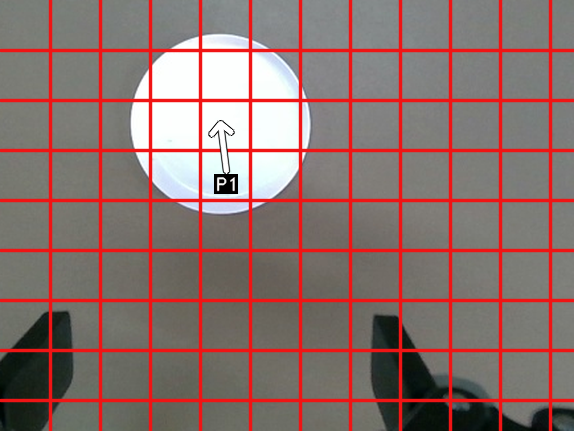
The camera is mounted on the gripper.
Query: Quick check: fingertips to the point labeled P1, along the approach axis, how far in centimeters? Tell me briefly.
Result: 38.6 centimetres or so.
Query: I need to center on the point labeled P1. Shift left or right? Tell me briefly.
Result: For the point labeled P1, it's left.
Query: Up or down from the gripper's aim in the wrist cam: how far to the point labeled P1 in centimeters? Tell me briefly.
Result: About 3.4 centimetres up.
